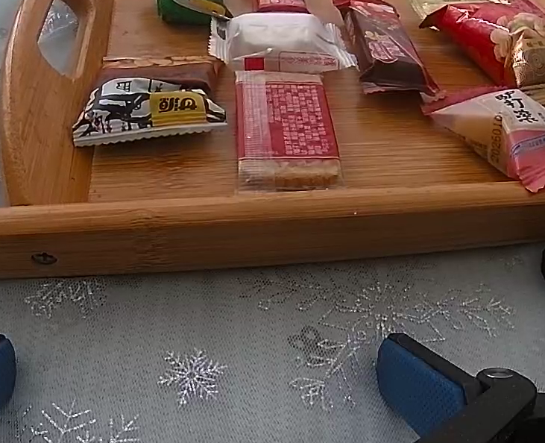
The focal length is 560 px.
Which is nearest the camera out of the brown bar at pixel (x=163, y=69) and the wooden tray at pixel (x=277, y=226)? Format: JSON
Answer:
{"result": "wooden tray"}
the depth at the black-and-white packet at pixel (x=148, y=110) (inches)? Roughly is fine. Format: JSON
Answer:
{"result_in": 8}
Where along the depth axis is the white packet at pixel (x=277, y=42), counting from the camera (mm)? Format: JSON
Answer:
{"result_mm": 230}
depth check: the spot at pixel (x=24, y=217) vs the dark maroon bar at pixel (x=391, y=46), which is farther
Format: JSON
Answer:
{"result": "dark maroon bar at pixel (x=391, y=46)"}
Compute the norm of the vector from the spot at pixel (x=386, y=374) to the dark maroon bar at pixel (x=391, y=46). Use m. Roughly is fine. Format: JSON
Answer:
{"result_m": 0.16}
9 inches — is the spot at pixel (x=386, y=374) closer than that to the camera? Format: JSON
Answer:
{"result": true}
